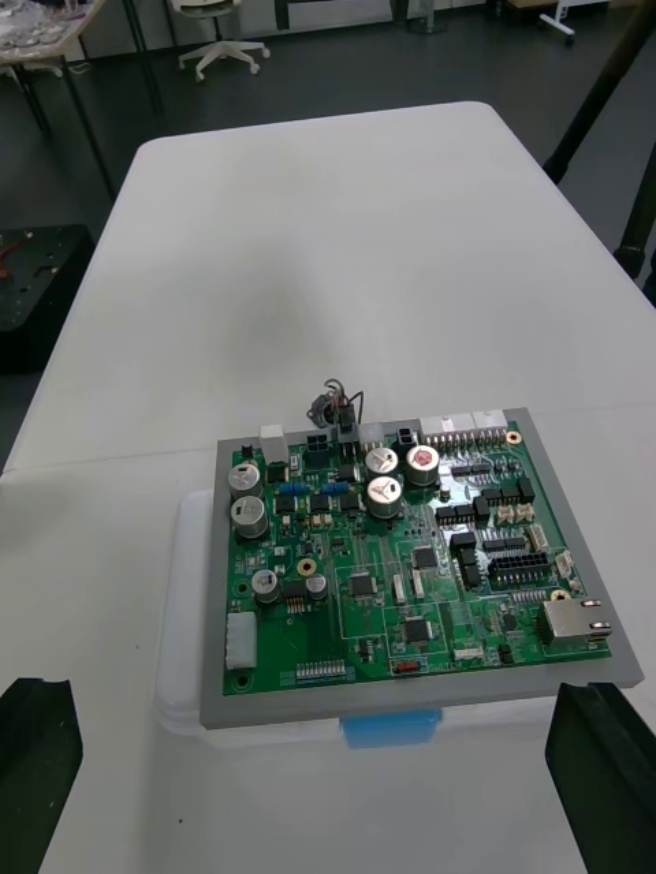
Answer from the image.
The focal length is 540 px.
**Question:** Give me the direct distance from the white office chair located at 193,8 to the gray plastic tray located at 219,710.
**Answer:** 186.3 inches.

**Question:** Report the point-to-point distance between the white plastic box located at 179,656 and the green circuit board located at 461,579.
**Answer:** 6.0 inches.

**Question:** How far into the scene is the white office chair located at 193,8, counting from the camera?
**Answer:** 145.5 inches.

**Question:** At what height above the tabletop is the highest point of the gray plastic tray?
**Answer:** 5.6 inches.

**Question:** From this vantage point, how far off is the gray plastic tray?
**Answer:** 9.1 inches.

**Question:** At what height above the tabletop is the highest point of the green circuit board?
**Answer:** 5.9 inches.

